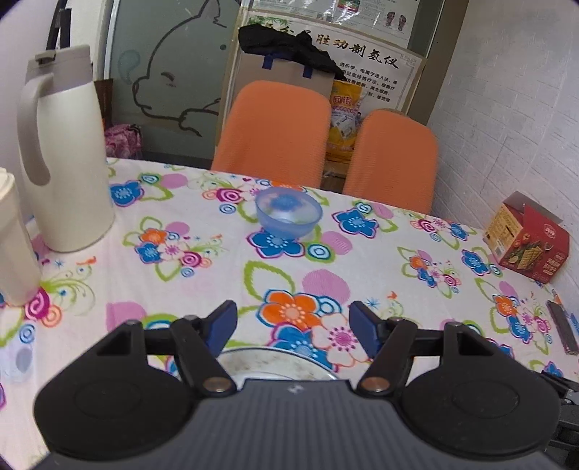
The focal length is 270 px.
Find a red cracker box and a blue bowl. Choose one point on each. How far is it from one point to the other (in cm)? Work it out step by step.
Red cracker box: at (525, 237), depth ≈ 45.7 cm
Blue bowl: at (288, 213), depth ≈ 44.2 cm
Difference across the image ≈ 53.9 cm
Depth difference = 45.7 - 44.2 = 1.5 cm
Total distance = √(difference across the image² + depth difference²) = √(53.9² + 1.5²) = 53.9 cm
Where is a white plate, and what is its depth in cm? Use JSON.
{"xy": [242, 363], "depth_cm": 20.9}
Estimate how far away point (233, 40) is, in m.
1.03
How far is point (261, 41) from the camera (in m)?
0.92
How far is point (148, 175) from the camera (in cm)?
45.7
